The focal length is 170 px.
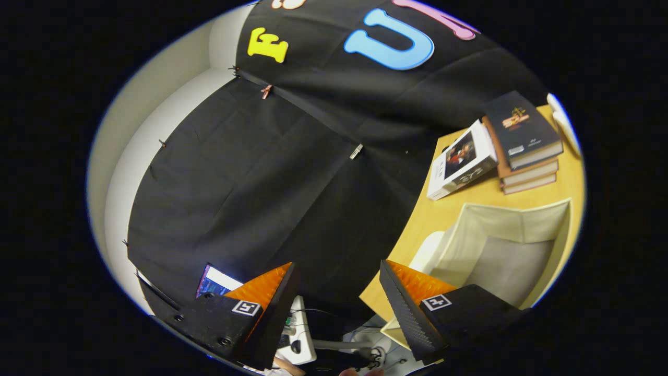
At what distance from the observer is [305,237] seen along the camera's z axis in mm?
901

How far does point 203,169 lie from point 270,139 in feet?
1.591

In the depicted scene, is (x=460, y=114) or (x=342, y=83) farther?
(x=342, y=83)

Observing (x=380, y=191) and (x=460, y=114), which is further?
(x=380, y=191)

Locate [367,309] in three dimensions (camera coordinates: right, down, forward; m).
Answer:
(0.198, 0.916, 0.920)

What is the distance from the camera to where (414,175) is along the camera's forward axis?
3.293ft

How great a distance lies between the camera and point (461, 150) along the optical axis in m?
0.403

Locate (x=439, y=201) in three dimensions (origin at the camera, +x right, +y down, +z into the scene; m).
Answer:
(0.338, 0.027, 0.506)

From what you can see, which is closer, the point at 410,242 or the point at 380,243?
the point at 410,242

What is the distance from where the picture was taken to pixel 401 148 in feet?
2.919

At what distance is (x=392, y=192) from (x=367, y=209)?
0.205 metres

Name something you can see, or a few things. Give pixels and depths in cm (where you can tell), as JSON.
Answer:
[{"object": "lit screen", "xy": [216, 282], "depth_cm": 55.7}, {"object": "wooden table", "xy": [449, 209], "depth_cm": 44.4}, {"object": "white book", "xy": [462, 162], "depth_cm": 37.5}, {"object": "open cream storage box", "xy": [522, 219]}, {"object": "power strip", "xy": [299, 339]}]

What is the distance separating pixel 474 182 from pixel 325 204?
2.421 ft

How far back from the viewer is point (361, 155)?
40.20 inches

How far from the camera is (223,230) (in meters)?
0.796

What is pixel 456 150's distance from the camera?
0.436 m

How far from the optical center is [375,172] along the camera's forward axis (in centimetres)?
102.1

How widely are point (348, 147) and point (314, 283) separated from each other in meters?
0.967
